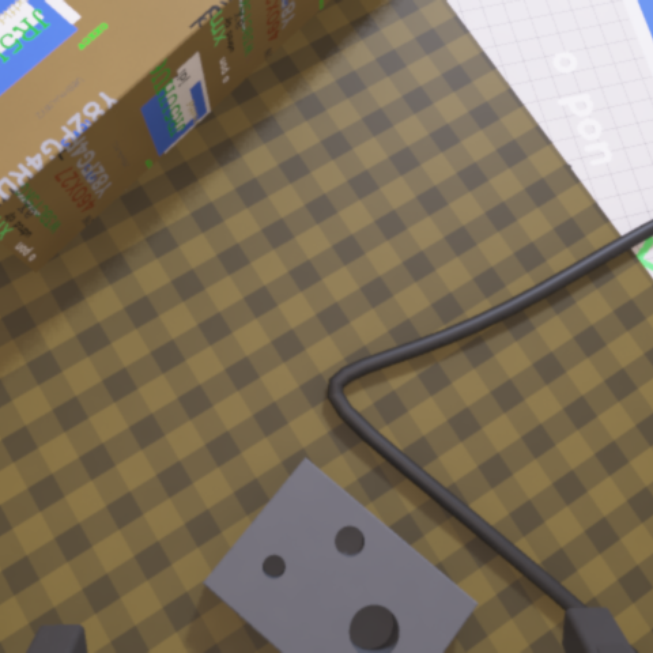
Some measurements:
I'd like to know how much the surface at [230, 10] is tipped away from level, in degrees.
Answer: 89°
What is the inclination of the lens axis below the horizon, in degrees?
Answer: 77°
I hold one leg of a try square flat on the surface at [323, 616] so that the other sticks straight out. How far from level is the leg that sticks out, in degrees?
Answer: 90°
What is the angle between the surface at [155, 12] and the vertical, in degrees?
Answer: 90°
